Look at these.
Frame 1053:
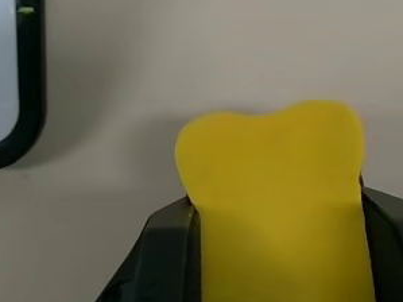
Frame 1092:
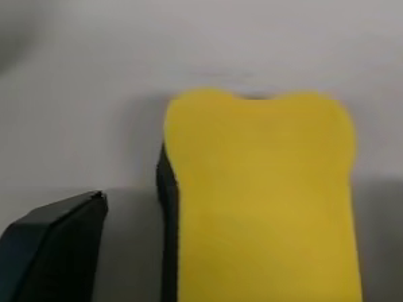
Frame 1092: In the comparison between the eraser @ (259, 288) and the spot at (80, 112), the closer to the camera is the eraser @ (259, 288).
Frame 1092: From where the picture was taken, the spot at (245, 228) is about 3.5 inches away.
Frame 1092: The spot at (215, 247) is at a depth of 3.5 inches.
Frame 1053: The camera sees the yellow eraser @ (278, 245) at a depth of 3.4 inches.
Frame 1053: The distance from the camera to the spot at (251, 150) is 3.7 inches.
